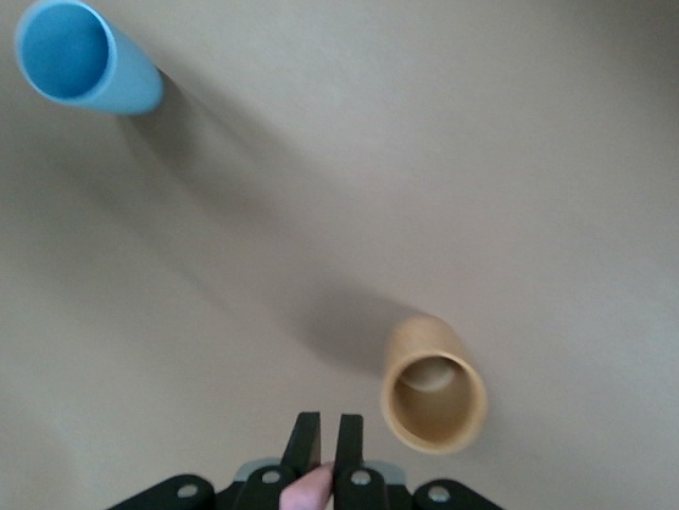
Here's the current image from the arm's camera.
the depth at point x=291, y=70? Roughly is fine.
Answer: 46 cm.
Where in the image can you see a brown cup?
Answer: x=432, y=386
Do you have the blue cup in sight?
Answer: Yes.
